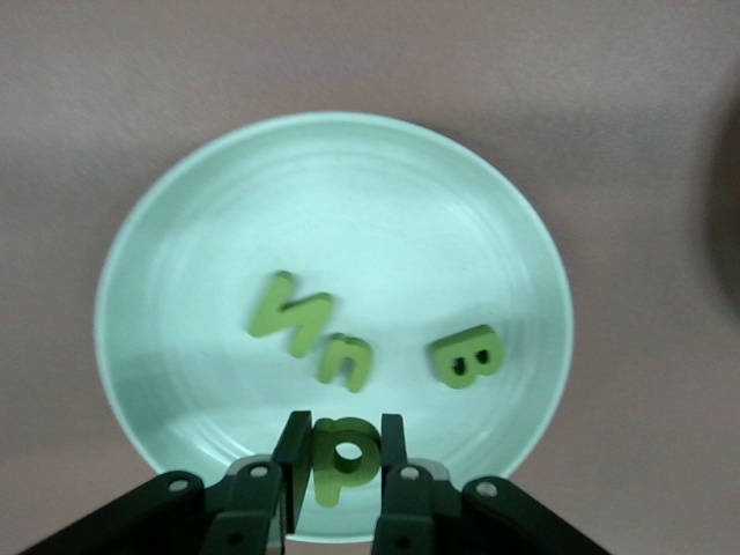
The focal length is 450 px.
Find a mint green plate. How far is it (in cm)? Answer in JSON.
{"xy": [386, 219], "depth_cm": 19.3}
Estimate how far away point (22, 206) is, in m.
0.190
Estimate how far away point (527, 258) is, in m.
0.189
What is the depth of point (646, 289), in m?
0.215
